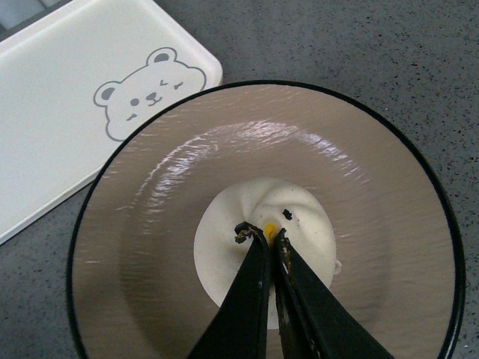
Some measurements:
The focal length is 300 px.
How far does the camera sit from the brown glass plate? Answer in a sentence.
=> Relative to the camera, the brown glass plate sits at a depth of 17.9 cm.
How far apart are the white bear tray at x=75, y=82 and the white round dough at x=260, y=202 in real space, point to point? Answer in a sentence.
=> The distance separating the white bear tray at x=75, y=82 and the white round dough at x=260, y=202 is roughly 31.8 cm.
